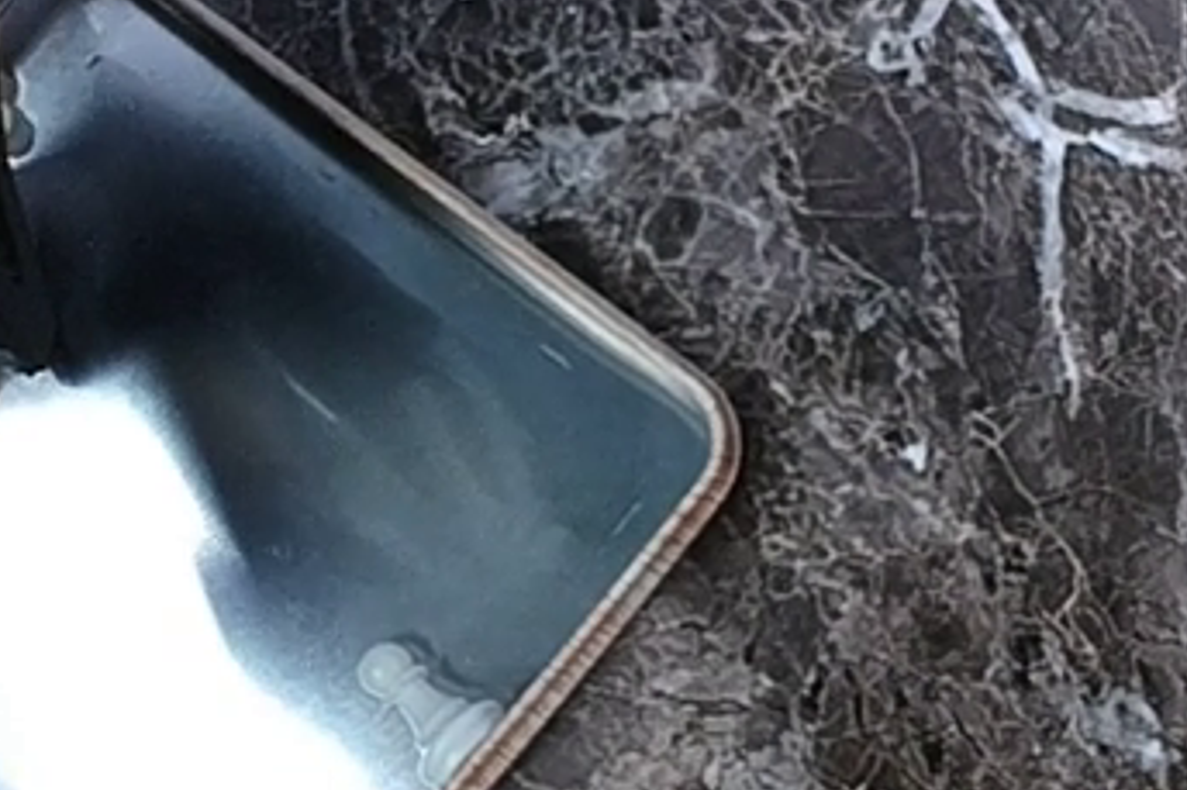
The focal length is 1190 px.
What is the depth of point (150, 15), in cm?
20.7
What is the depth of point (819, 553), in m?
0.173
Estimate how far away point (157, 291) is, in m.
0.193
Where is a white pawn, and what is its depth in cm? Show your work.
Pixel: (446, 726)
Endpoints: (361, 659), (471, 753)
Size in the image = √((471 − 361)² + (753 − 659)²) = 145 px
True size ≈ 2.2 cm
Depth = focal length × true size / size in the image = 1190 × 2.2 / 145 = 18.1 cm
